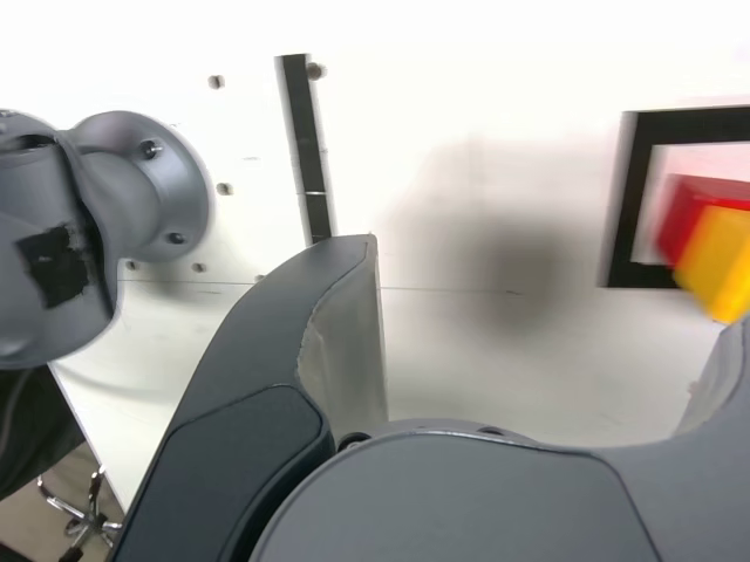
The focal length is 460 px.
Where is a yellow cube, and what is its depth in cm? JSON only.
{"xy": [711, 269], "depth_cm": 20.5}
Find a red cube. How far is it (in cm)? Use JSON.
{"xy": [694, 192], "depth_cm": 22.5}
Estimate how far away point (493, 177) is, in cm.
26.9
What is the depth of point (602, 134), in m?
0.247
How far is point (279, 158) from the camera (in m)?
0.289
